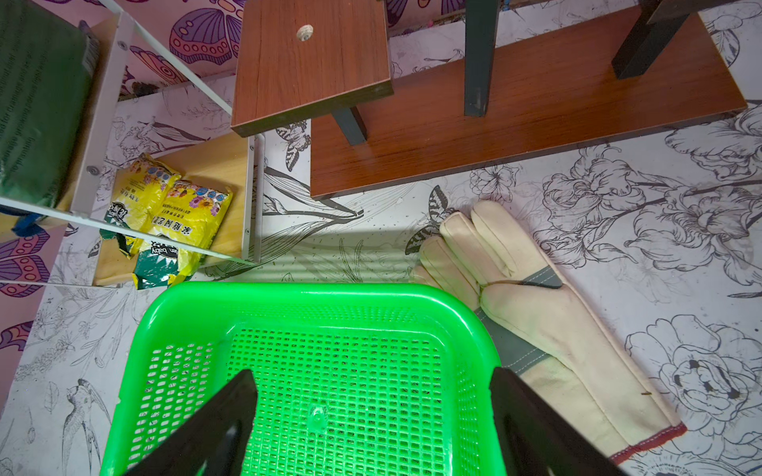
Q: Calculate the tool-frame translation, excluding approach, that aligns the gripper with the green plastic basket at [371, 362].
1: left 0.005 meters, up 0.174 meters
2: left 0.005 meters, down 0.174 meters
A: 2
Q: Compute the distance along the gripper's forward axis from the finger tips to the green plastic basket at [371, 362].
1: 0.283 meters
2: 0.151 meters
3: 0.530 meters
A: 2
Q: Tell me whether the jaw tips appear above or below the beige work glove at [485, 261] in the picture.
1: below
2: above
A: 1
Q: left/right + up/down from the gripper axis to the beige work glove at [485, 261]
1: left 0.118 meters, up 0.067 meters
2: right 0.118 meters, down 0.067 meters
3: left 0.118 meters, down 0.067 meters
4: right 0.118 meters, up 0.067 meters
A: 2
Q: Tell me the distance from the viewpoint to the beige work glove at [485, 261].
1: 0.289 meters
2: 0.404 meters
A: 1
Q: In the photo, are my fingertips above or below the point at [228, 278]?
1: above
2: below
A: 2
